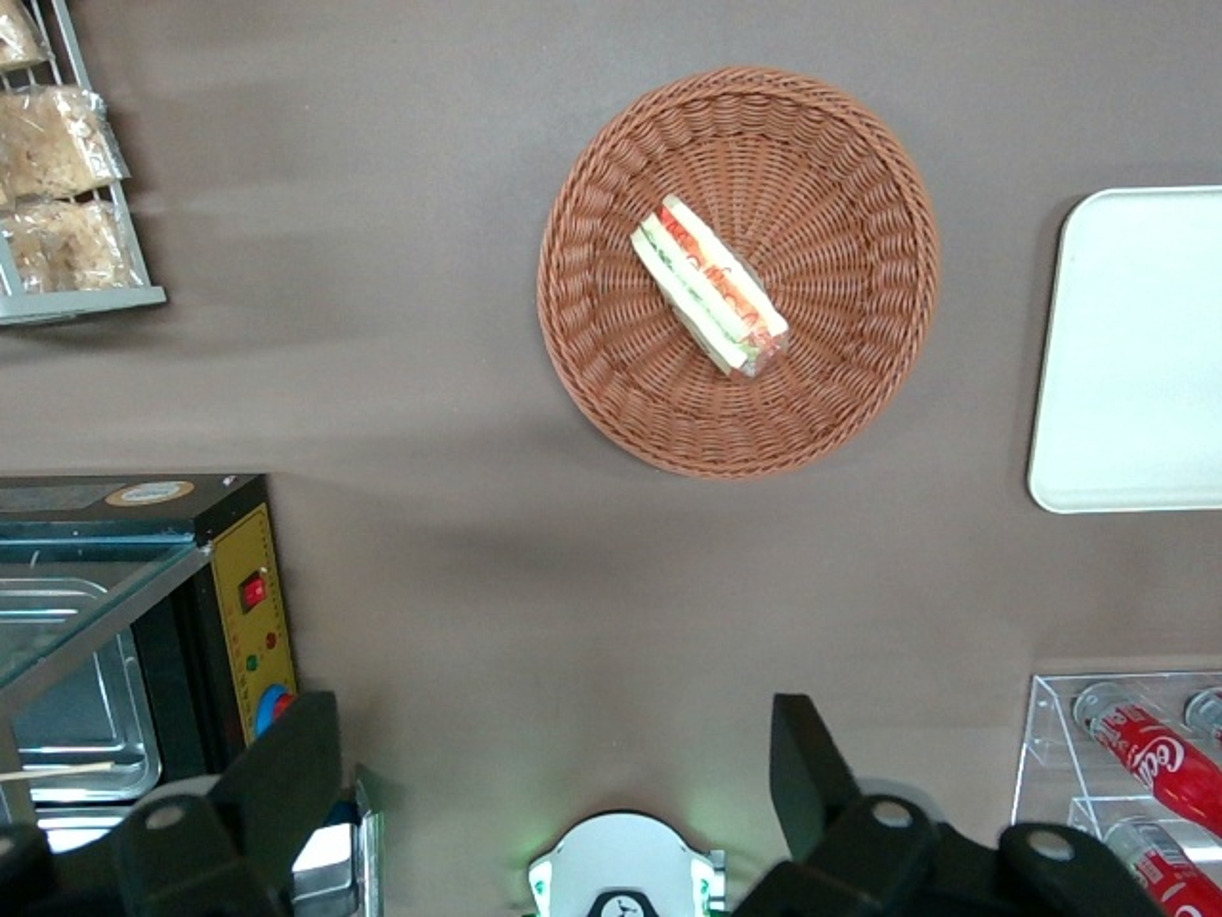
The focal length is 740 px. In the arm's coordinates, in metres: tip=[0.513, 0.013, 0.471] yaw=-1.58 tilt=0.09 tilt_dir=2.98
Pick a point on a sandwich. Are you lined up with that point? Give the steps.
Sandwich: pixel (711, 285)
Spot straight below the gripper: (605, 392)
Gap right in the picture ≈ 0.074 m
Gap up in the picture ≈ 0.083 m
Picture right, in the arm's axes = (cos(yaw), sin(yaw)) = (cos(-1.58), sin(-1.58)) = (-0.009, -1.000)
Picture up, in the arm's axes = (-sin(yaw), cos(yaw)) = (1.000, -0.009)
Move = gap right × picture right + gap up × picture up = 0.074 × (-0.009, -1.000) + 0.083 × (1.000, -0.009) = (0.082, -0.075) m
New position = tip + move = (0.513, 0.013) + (0.082, -0.075) = (0.595, -0.062) m
Length of the move = √(0.082² + (-0.075)²) = 0.111 m
Lined up (within 0.02 m)? 0.111 ≥ 0.02, so no
